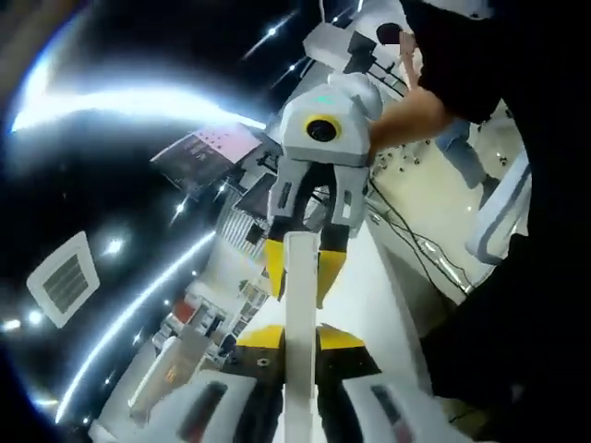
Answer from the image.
Of the two, the flat white strip at (300,323) and point (387,389), the one nearest the camera is point (387,389).
The range from the camera to point (459,183) is 1081 millimeters.
Relative to the camera, point (156,269) sits at a depth of 3208 millimeters.
